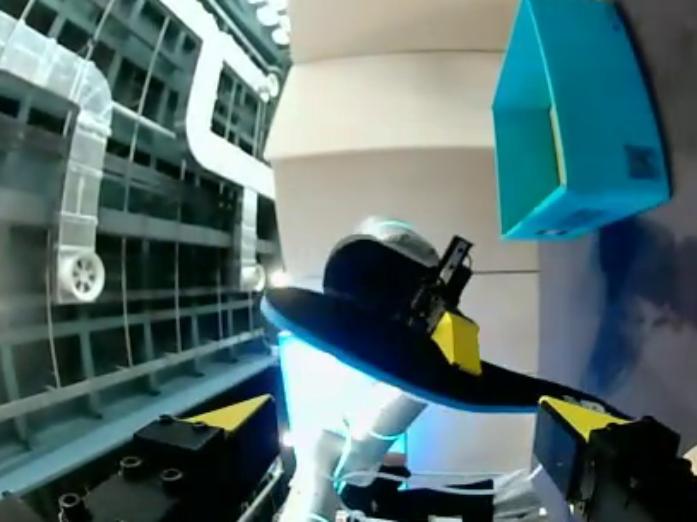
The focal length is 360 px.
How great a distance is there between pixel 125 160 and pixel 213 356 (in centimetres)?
380.2

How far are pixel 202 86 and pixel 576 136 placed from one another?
550.9 cm

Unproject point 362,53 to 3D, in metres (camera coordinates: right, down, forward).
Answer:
(0.039, -1.252, 1.928)

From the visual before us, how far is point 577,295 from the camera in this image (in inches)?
22.51

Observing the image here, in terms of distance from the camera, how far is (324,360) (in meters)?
1.753

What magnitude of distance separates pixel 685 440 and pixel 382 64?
2138 mm

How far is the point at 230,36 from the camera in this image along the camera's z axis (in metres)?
4.649

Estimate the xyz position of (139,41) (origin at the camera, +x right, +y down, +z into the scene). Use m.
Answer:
(-3.062, -3.009, 3.727)

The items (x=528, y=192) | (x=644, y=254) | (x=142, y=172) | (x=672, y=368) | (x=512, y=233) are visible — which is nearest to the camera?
(x=672, y=368)

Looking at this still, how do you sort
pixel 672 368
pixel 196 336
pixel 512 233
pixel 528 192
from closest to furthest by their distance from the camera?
pixel 672 368 → pixel 512 233 → pixel 528 192 → pixel 196 336

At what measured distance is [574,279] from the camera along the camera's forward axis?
0.589 meters

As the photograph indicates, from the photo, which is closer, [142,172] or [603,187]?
[603,187]

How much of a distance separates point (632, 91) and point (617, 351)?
14.46 inches

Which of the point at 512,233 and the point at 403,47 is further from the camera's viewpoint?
the point at 403,47

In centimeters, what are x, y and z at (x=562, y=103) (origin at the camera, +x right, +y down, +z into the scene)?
(22.1, -17.3, 30.9)

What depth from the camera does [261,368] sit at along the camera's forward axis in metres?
6.742

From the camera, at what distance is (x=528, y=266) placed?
5.851 ft

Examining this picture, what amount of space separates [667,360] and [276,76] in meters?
7.029

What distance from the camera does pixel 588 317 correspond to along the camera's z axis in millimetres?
523

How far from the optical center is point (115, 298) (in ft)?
14.162

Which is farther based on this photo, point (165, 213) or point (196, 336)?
point (196, 336)

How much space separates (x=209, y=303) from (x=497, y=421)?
571.6 cm

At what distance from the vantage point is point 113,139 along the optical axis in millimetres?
3884
